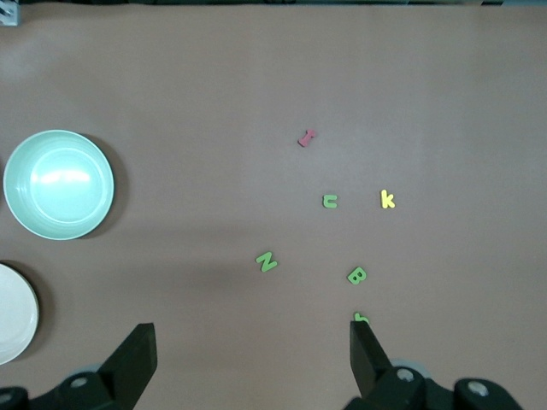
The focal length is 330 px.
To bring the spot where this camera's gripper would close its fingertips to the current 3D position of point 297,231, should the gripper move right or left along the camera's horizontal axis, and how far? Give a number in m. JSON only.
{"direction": "right", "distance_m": 0.053}

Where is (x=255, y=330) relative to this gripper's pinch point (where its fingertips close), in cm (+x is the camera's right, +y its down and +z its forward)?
(-2.6, 17.7, 46.3)

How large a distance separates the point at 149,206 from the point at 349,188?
1.225ft

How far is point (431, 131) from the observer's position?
60.7cm

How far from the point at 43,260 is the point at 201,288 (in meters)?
0.308

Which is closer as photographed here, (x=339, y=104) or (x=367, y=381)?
(x=367, y=381)

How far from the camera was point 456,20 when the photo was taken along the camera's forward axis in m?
0.598

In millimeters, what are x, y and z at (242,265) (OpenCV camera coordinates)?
(-62, 110, 622)

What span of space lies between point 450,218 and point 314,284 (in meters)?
0.284

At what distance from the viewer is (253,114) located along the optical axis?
2.000ft

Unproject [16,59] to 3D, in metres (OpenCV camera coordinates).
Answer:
(-0.480, -0.273, 0.609)

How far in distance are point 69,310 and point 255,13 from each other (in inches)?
26.07

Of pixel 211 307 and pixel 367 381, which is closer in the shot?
pixel 367 381

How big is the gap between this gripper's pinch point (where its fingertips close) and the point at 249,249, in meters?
0.458

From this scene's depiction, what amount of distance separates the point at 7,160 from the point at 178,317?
0.439 m

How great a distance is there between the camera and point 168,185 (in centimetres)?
61.7

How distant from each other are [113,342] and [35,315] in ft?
0.491

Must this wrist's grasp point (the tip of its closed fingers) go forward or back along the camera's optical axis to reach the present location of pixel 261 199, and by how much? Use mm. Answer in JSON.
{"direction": "forward", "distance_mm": 452}

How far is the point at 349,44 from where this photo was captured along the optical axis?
60.2 cm

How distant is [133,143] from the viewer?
24.19 inches

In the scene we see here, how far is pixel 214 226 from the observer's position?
2.032 feet

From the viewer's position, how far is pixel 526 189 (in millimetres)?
609

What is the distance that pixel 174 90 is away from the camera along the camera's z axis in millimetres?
609

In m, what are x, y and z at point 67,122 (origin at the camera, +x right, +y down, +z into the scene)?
(-0.389, -0.157, 0.614)

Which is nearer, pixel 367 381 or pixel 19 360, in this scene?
pixel 367 381
